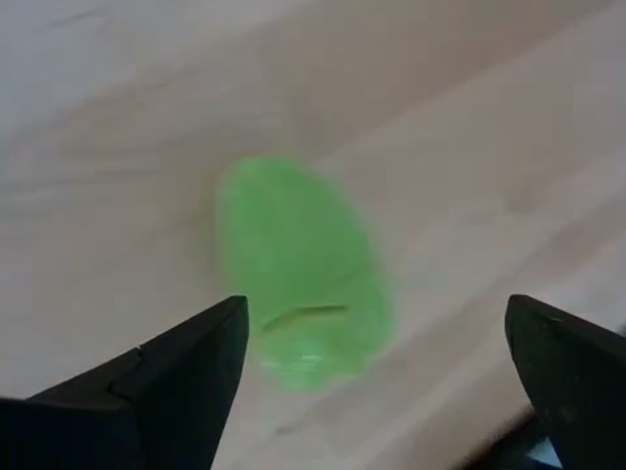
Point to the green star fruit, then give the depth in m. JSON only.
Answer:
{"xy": [301, 272], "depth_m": 0.160}

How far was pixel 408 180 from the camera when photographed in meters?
0.173

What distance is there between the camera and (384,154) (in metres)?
0.166

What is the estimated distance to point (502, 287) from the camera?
0.674 feet

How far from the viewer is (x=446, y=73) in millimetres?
169

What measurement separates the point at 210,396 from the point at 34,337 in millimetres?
78

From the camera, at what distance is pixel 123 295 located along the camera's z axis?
144 millimetres

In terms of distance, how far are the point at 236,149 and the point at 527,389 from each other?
112 millimetres

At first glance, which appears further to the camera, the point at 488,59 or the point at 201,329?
the point at 488,59

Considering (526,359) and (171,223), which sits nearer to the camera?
(526,359)

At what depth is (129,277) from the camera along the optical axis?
0.143m

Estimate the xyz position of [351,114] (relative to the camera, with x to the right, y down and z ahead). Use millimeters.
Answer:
(15, -45, 158)

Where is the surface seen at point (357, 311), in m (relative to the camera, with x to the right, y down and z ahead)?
(0.019, 0.032, 0.175)

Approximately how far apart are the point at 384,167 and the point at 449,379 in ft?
0.370

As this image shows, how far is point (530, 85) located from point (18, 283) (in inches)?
8.30

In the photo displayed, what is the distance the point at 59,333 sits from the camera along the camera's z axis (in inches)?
5.48

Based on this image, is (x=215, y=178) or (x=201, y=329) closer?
(x=201, y=329)

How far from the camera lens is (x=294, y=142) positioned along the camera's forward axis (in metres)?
0.153
